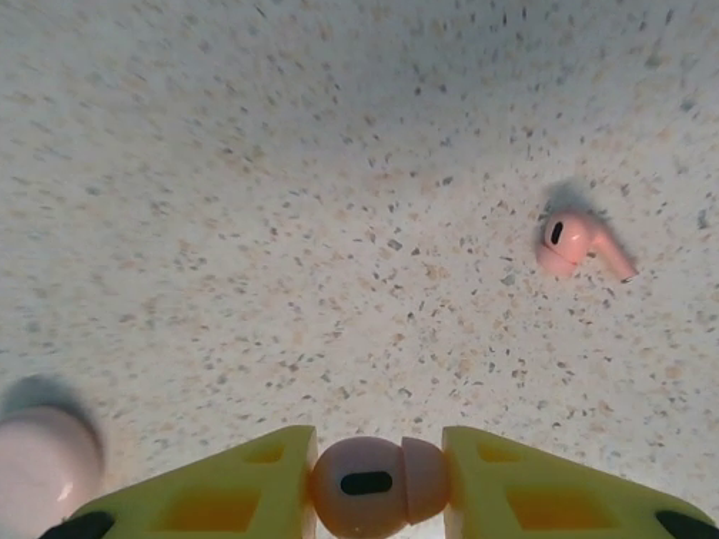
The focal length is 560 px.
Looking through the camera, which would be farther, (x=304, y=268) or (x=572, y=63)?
(x=304, y=268)

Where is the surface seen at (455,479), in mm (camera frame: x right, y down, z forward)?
(14, 30, 81)

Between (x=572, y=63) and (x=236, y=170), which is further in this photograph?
(x=236, y=170)

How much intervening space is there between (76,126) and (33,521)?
0.501ft

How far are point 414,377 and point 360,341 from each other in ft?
0.074

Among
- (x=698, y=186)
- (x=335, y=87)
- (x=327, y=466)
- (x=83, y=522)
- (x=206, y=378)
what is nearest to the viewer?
(x=83, y=522)

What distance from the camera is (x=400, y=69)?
0.189 meters

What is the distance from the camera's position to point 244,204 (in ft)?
0.675

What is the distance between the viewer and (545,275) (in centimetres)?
18.4

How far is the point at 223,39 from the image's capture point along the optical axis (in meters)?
0.202

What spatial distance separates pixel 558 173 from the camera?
18.0cm

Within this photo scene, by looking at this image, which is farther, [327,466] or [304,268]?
[304,268]

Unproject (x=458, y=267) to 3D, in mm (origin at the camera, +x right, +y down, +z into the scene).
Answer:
(34, -1, 190)

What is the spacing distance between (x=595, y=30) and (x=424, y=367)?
0.408 ft

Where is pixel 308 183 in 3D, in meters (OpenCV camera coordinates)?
(-0.018, -0.031, 0.199)

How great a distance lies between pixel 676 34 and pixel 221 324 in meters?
0.183

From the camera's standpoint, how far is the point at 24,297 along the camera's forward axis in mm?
231

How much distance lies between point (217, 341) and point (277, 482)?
0.481ft

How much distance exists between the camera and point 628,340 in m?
0.179

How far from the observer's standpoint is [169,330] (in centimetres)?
21.7

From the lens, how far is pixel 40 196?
226 mm

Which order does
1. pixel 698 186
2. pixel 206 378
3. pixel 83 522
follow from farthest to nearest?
pixel 206 378 → pixel 698 186 → pixel 83 522

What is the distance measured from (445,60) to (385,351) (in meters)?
0.102
